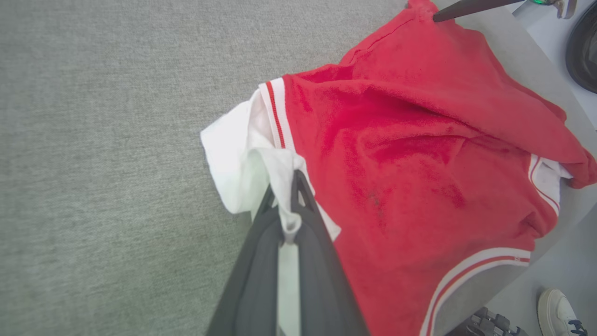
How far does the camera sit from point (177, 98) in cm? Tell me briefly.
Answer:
14.2 centimeters or so.
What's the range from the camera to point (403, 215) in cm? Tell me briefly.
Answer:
About 16.6 centimeters.
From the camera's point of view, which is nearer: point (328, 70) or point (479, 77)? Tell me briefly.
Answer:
Point (328, 70) is nearer the lens.
